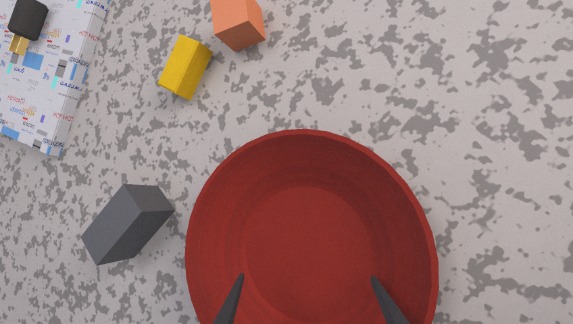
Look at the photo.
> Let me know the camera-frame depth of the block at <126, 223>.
Its depth is about 200 millimeters.
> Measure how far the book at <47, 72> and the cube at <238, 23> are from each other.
roughly 210 millimeters
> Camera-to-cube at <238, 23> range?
I'd say 192 millimeters.
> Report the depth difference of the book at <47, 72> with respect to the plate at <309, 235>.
The book at <47, 72> sits 101 millimeters further back.
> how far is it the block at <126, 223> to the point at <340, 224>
137 millimeters or so.
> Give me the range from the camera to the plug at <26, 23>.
That's 277 millimeters.
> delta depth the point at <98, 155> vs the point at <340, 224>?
Around 85 millimeters deeper.
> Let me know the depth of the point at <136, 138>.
It's roughly 247 millimeters from the lens.
